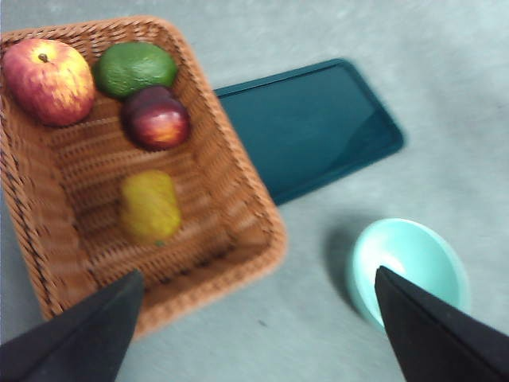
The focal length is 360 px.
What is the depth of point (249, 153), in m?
0.42
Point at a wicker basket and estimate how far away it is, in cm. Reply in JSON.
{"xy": [246, 207], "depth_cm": 34.6}
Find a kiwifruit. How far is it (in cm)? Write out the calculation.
Position in the image: (149, 207)
Opposite edges: (140, 172), (158, 245)
Span in pixels = √((158 − 140)² + (245 − 172)²) = 75 px
True span ≈ 6.6 cm
Depth = focal length × true span ÷ span in pixels = 360 × 6.6 ÷ 75 = 31.7 cm
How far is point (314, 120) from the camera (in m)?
0.47
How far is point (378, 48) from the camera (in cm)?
57.4
